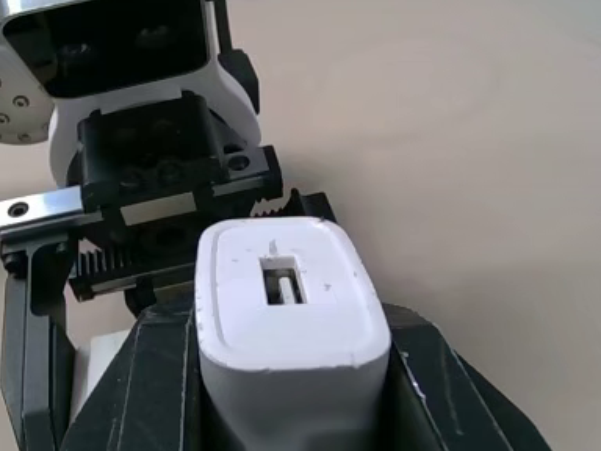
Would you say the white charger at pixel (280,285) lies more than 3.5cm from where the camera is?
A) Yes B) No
A
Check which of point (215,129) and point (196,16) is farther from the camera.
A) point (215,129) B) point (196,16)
A
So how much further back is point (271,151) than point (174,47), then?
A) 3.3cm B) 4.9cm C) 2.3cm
C
